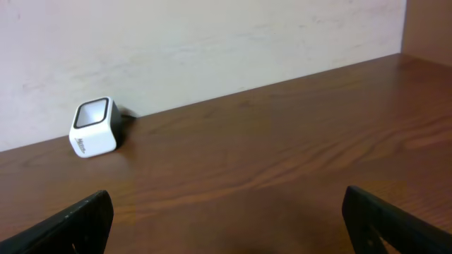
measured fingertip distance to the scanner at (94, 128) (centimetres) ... 45
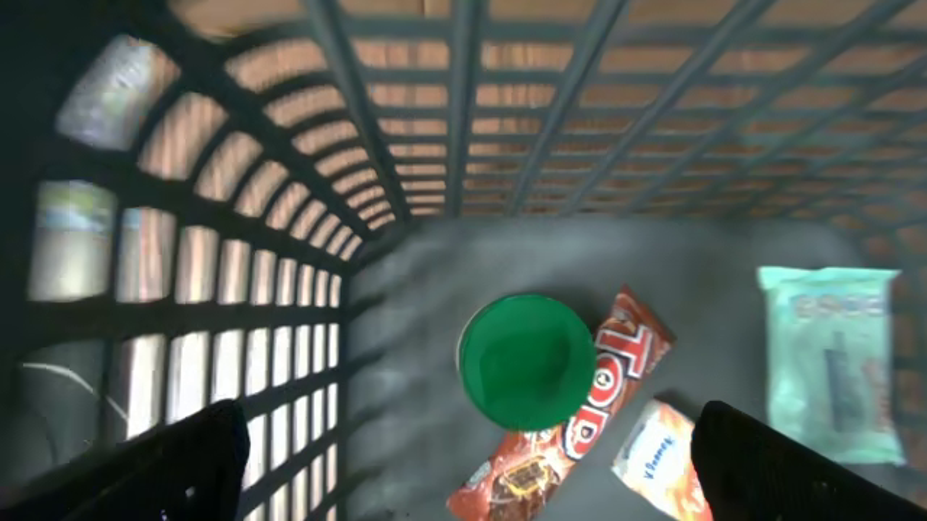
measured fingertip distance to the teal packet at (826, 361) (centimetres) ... 30
